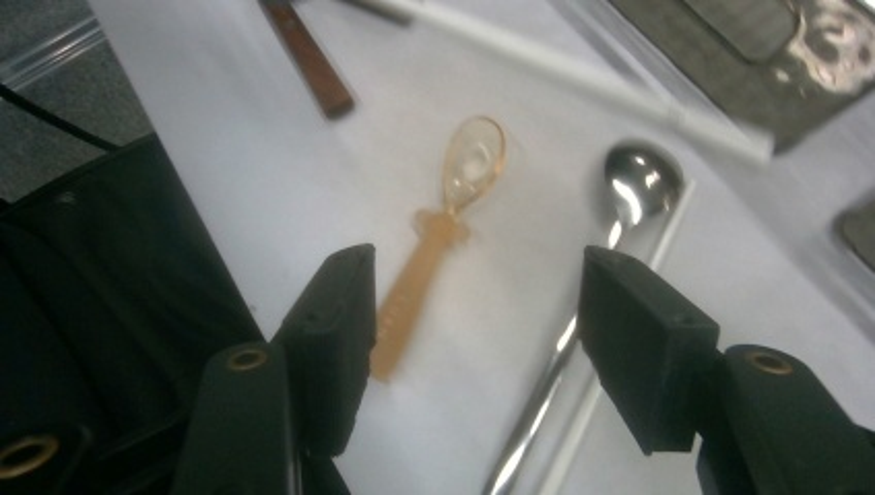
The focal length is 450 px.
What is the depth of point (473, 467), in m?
0.186
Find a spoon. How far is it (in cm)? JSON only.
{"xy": [475, 159], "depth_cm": 22.4}
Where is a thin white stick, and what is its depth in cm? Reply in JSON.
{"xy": [574, 432], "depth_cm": 18.7}
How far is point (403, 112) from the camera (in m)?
0.234
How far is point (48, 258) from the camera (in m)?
0.262
